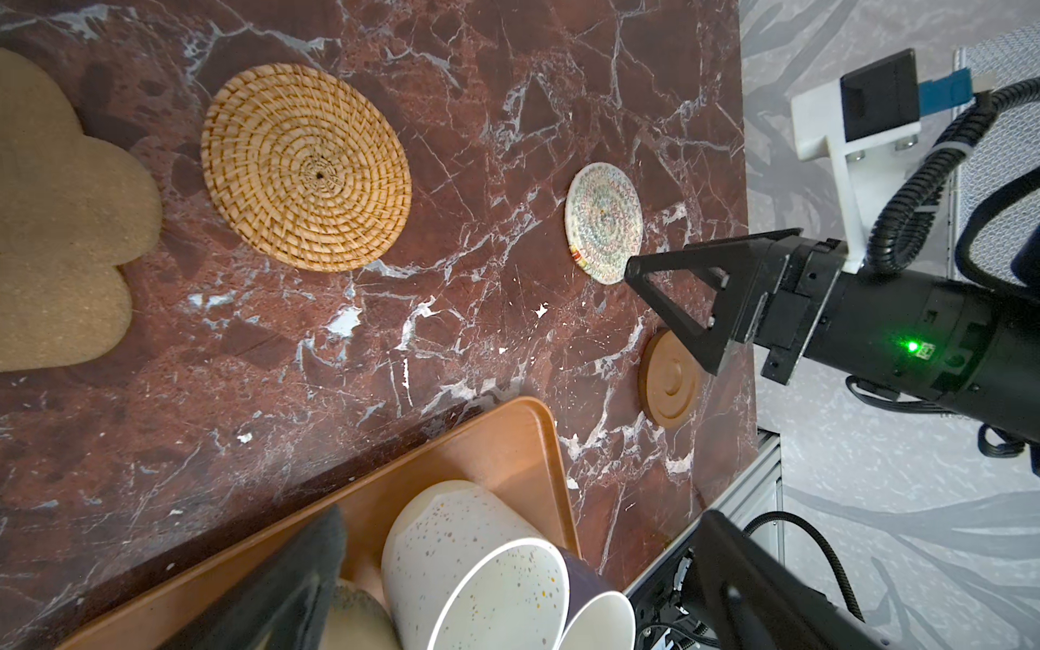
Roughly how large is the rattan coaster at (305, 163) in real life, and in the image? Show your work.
Real size ≈ 10.5 cm
Opposite edges: (264, 252), (348, 84)
Size in pixels = √((348 − 264)² + (252 − 84)²) = 188 px
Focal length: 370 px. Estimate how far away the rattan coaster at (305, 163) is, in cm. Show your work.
Distance from the camera = focal length × real size / size in pixels = 370 × 10.5 / 188 = 20.7 cm
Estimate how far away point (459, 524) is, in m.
0.20
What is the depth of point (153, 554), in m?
0.18
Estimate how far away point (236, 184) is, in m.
0.19
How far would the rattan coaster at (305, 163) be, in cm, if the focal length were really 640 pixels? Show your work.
Distance from the camera = focal length × real size / size in pixels = 640 × 10.5 / 188 = 35.7 cm
